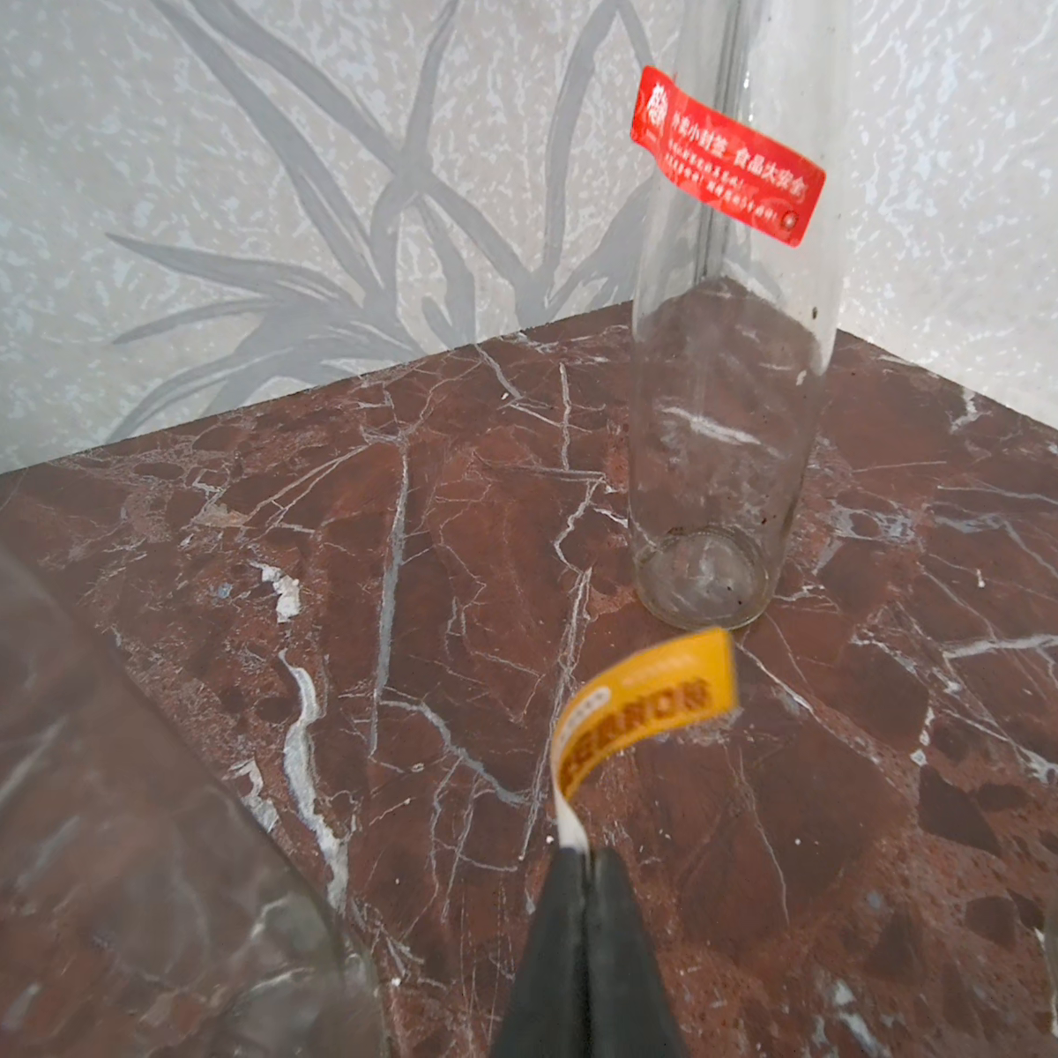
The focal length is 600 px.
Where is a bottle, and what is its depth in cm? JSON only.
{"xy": [739, 122], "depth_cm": 16.5}
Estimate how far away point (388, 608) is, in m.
0.30
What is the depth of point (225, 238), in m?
0.46
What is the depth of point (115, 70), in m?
0.38
